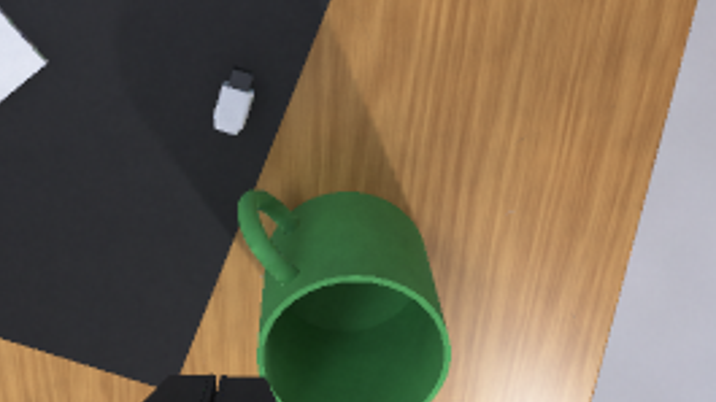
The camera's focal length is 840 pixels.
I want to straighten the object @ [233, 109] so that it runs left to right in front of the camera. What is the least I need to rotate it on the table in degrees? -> around 71 deg
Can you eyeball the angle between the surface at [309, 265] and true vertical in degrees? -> around 1 deg
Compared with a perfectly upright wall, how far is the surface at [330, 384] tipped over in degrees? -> around 0 deg
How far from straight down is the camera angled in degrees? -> around 25 deg
